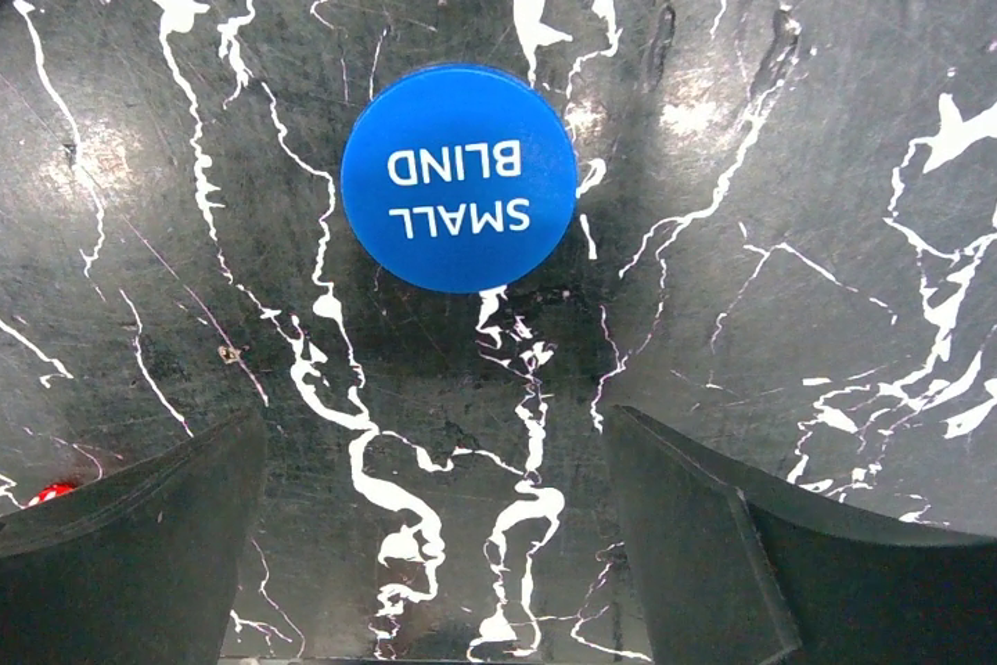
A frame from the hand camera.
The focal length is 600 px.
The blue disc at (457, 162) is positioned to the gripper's right.
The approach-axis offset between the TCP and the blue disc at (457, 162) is 2.2 centimetres.
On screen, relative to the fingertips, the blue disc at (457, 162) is higher.
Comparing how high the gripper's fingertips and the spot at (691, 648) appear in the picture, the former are higher.
